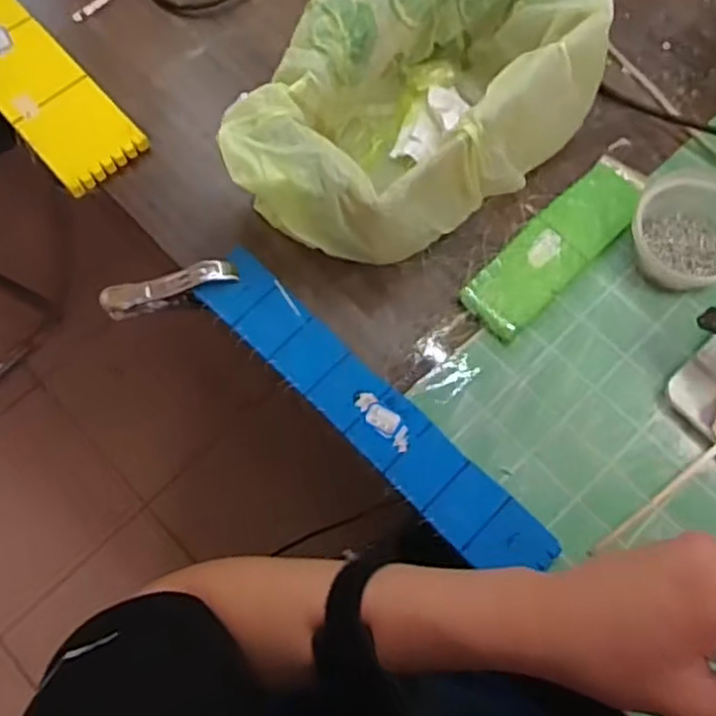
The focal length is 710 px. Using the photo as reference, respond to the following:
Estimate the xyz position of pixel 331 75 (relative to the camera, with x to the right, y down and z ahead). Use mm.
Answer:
(-20, -217, 542)

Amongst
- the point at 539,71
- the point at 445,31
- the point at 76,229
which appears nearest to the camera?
the point at 539,71

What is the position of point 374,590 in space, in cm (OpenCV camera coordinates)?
(0.9, 12.7, 38.7)

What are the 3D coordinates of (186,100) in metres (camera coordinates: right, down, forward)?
(-0.156, -0.235, 0.645)

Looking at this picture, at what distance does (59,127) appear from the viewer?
0.628 metres

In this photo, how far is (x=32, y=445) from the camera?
1.256 meters

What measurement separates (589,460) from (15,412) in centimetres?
109.6

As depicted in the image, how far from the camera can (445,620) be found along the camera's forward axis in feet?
1.193

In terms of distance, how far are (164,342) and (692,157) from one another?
929 mm

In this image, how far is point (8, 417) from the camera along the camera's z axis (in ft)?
4.218

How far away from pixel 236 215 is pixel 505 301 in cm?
24.1

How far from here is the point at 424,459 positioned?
533 millimetres

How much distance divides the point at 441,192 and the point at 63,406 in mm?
957

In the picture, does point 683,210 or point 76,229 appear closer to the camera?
point 683,210

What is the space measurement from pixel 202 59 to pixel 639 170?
1.347ft

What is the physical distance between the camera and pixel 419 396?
55.4cm

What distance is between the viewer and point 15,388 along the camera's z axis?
1.281 metres

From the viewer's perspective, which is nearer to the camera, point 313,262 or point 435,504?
point 435,504

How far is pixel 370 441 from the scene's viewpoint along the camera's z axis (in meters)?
0.536

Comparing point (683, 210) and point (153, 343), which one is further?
point (153, 343)

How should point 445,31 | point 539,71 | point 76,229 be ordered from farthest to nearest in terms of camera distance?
point 76,229 → point 445,31 → point 539,71

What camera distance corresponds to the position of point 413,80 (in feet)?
2.021

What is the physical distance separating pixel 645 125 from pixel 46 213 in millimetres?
978
